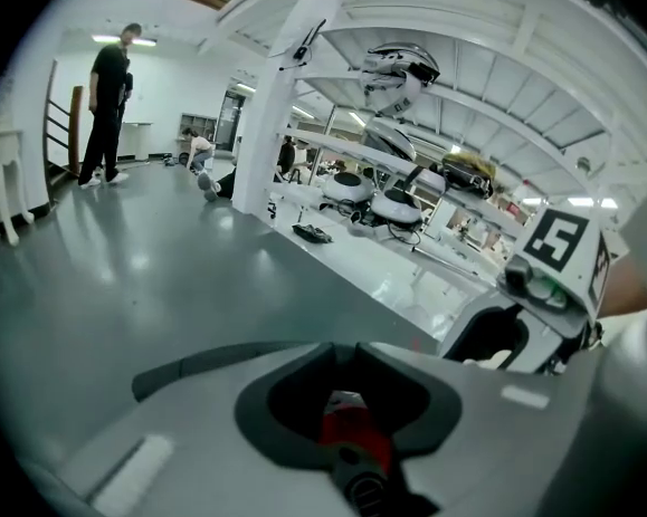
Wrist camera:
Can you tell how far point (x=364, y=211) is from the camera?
0.962 meters.

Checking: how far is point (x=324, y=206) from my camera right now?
1.018 meters.

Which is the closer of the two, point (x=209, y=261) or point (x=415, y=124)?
Point (x=209, y=261).

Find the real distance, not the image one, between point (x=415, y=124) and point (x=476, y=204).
0.936 meters.

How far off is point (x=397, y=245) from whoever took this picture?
0.824 meters.

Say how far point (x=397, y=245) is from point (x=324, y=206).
0.496 meters.

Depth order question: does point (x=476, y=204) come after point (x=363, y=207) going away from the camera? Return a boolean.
False

